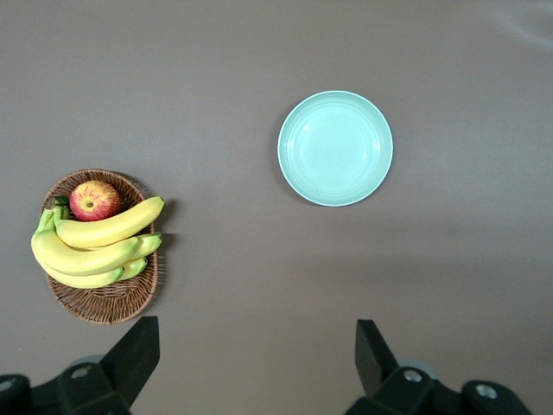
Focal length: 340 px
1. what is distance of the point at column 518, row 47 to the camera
Around 58.4 centimeters.
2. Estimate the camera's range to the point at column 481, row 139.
Around 59.7 centimeters.
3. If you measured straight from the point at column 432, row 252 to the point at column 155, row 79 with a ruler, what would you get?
Around 59.3 centimeters.
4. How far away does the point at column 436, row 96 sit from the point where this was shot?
Around 59.3 centimeters.
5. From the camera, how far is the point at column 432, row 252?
Around 61.4 centimeters.
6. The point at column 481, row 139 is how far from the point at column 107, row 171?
Around 66.5 centimeters.
